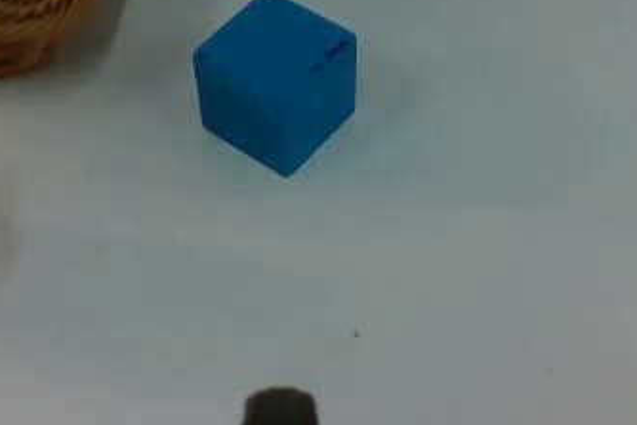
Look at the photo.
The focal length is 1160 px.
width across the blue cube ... 7 cm.
